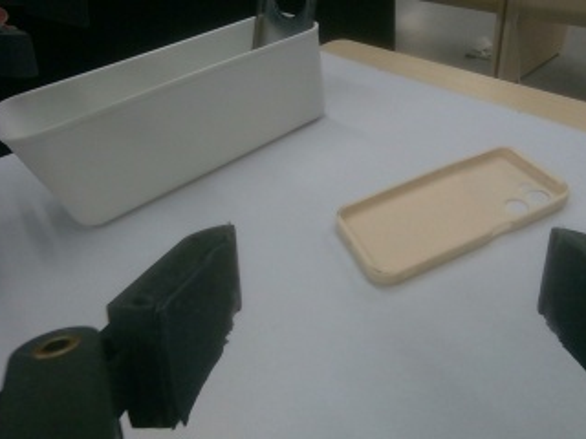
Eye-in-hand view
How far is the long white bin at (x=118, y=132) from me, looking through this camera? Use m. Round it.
0.31 metres

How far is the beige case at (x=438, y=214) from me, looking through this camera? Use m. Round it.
0.31 metres

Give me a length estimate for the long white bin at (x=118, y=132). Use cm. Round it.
26 centimetres

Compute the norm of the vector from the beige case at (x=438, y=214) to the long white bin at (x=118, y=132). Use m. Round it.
0.26 metres

